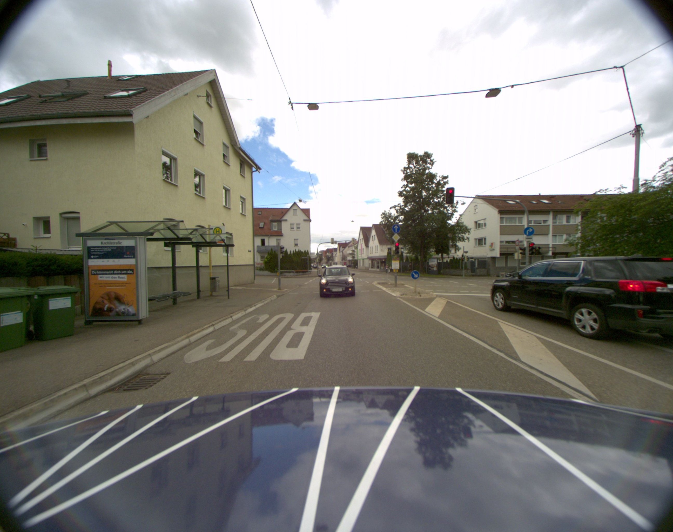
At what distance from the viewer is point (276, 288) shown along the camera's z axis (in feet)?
55.9

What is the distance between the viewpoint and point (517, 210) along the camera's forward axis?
3446 centimetres

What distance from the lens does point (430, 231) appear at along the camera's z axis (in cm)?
3461

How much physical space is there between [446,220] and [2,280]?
3777 cm

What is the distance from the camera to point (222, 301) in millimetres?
10423

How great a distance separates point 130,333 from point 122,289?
1064 mm

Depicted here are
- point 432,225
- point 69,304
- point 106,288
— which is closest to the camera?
point 69,304

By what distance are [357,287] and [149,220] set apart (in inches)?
498

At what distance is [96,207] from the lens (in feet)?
30.0

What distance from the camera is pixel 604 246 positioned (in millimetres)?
11464

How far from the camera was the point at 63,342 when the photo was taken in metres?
4.84

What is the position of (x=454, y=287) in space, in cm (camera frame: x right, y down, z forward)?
(918, 148, 1864)

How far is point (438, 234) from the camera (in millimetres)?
33330

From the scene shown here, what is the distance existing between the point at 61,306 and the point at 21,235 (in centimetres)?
862

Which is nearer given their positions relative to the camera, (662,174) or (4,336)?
(4,336)

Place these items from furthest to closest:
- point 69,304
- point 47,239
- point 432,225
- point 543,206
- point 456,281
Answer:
1. point 543,206
2. point 432,225
3. point 456,281
4. point 47,239
5. point 69,304

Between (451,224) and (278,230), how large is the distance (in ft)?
93.0

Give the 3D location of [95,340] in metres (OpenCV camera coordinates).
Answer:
(-5.25, 1.56, 5.13)

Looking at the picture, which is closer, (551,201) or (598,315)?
(598,315)

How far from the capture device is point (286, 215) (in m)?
42.6

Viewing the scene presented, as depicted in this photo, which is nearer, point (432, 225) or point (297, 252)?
point (432, 225)

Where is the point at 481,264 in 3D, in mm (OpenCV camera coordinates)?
(22491, -646, 37049)

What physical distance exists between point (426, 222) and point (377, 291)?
2306 centimetres
